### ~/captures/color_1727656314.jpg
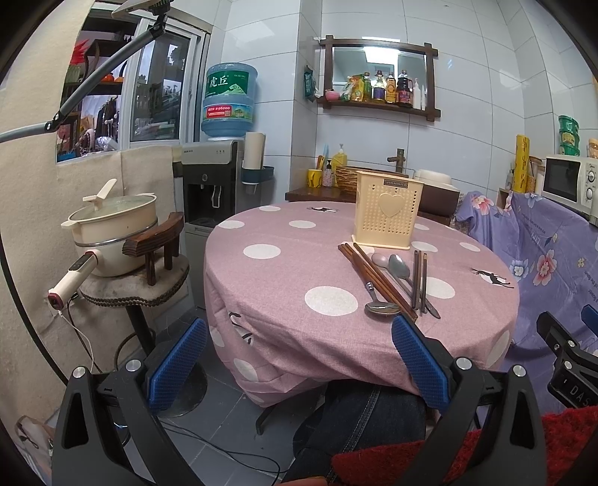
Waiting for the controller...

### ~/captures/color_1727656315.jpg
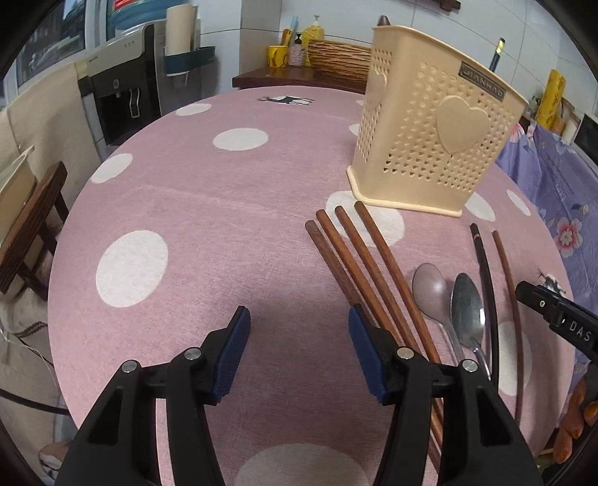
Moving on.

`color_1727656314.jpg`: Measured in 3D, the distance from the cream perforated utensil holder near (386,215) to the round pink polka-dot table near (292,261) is 0.225 metres.
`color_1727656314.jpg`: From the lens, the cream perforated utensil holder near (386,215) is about 0.452 metres away.
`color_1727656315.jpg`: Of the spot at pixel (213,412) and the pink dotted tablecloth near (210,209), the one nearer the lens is the spot at pixel (213,412).
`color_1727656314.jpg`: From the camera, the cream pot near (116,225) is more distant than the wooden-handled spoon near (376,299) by 0.113 metres.
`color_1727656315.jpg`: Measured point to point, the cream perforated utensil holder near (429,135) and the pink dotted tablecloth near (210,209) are 0.185 metres apart.
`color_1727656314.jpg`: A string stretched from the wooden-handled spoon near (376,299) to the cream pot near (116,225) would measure 0.561 metres.
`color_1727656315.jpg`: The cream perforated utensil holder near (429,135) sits 0.137 metres from the camera.
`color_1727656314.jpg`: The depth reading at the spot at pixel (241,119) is 0.920 metres.
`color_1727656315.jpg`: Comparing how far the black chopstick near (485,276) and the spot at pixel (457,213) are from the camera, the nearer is the black chopstick near (485,276).
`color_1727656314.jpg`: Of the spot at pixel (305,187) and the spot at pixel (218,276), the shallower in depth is the spot at pixel (218,276).
